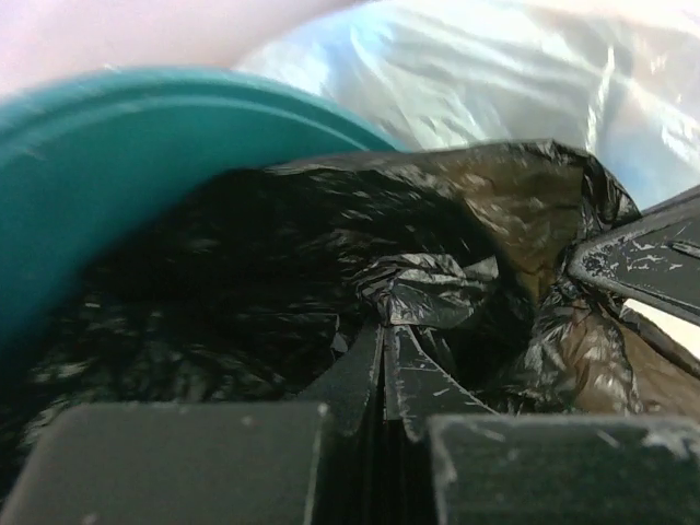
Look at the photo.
- does the point at (680, 240) sit further than 7 cm away from the lens
- Yes
- depth from camera for the point at (654, 436)
[centimeters] Roughly is fine.
- About 3 cm
- If you stretched a string from the point at (628, 277) straight to the point at (545, 175), how long would it be, in centimeters? Roughly is fine.
- About 5 cm
- what is distance of the point at (463, 223) to the camera
[centimeters] Roughly is fine.
- About 18 cm
- I'd like the distance from the camera to the point at (189, 261). [centimeters] Roughly is fine.
- About 19 cm
